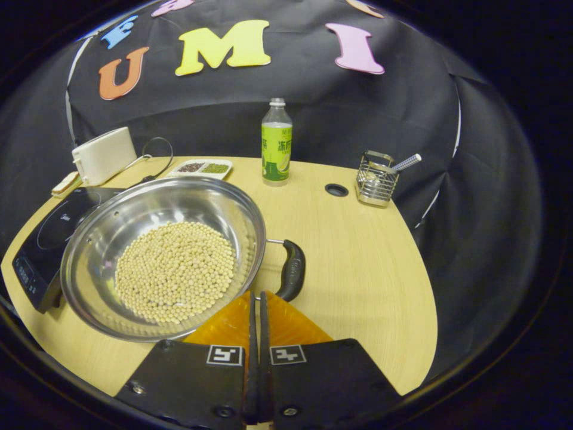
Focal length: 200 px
Question: Let me know the depth of the point at 187,292.
A) 19cm B) 28cm
Answer: A

Question: am i right that the point at 152,120 is further from camera than the point at 399,200
A) Yes B) No
Answer: B

Question: What distance is the point at 362,123 from the camera at?
A) 36cm B) 57cm
Answer: B

Question: What depth would a depth sensor at the camera report for the point at 175,341?
A) 11cm B) 3cm C) 6cm
Answer: C

Question: What depth would a depth sensor at the camera report for the point at 141,113?
A) 32cm B) 50cm
Answer: B

Question: Guess how far the point at 216,160 is from the lens.
A) 50cm B) 77cm
Answer: A

Question: How far is it from the point at 187,292 over to the point at 175,341?
A) 10cm B) 15cm C) 6cm D) 4cm
Answer: B

